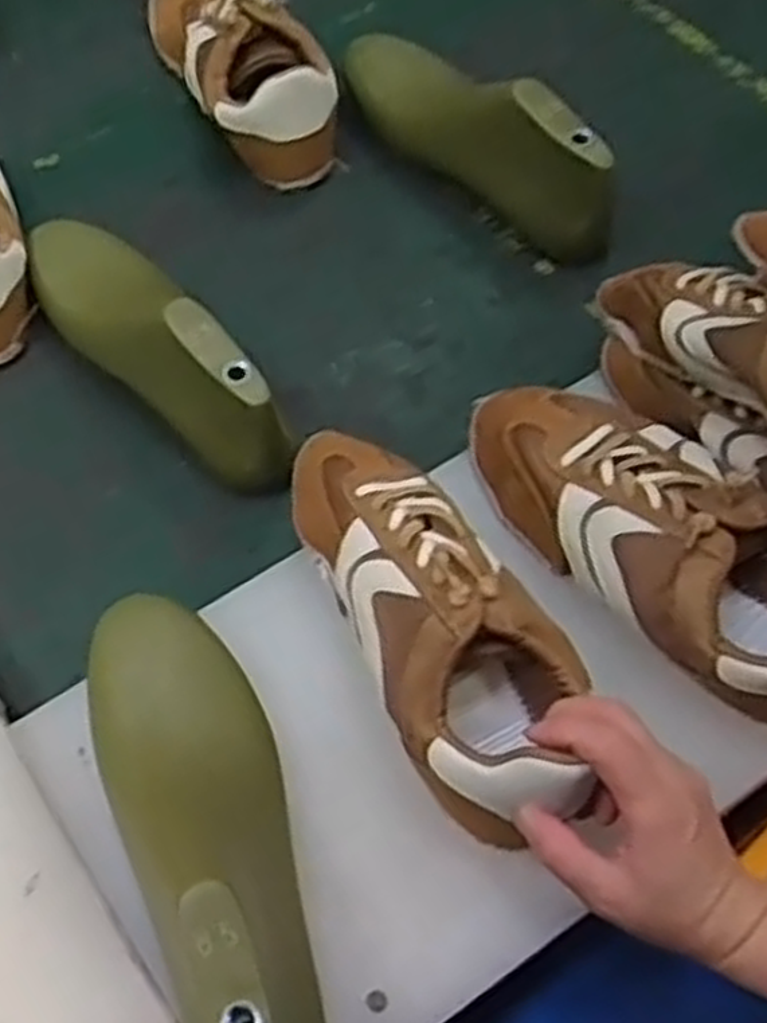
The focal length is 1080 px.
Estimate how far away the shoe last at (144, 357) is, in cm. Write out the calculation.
Opposite edges: (30, 231), (290, 467)
Physical size across the line of sight ≈ 22.1 cm
Size in pixels = sqrt((290 - 30)^2 + (467 - 231)^2) = 351 px
Distance from the camera = focal length * physical size / size in pixels = 1080 * 22.1 / 351 = 68.0 cm
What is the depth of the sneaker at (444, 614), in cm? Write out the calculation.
Opposite edges: (314, 434), (522, 848)
Physical size across the line of sight ≈ 23.1 cm
Size in pixels = sqrt((522 - 314)^2 + (848 - 434)^2) = 463 px
Distance from the camera = focal length * physical size / size in pixels = 1080 * 23.1 / 463 = 53.9 cm
